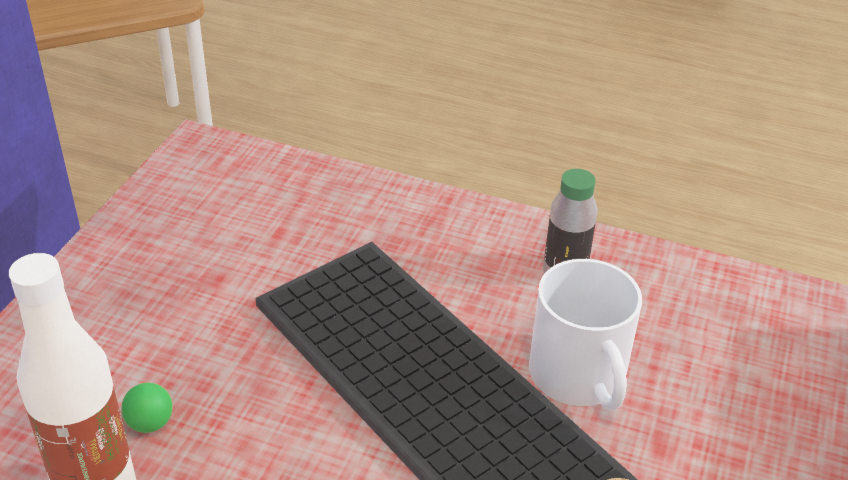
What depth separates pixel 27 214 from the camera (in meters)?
1.302

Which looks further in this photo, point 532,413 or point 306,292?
point 306,292

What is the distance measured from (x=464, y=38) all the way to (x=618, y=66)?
40.8 cm

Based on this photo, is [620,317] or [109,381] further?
[620,317]

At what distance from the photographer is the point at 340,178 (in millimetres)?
1136

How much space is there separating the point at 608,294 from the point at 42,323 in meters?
0.463

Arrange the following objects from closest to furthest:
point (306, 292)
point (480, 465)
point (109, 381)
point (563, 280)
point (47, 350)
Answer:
point (47, 350)
point (109, 381)
point (480, 465)
point (563, 280)
point (306, 292)

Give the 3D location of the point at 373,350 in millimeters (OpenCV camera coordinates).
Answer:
(-43, 94, 931)

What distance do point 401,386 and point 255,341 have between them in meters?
0.145

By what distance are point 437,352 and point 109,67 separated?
6.642 feet

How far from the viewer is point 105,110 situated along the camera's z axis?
257.6 centimetres

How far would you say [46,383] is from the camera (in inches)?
28.24

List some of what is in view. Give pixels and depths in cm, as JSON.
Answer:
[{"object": "ball", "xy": [146, 407], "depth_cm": 85.4}]

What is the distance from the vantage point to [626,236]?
3.536ft

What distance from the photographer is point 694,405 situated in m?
0.916

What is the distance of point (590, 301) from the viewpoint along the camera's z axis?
942 mm

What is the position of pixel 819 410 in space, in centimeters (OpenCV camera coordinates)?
(33.2, 14.3, 91.5)

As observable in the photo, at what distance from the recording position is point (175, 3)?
6.710 feet
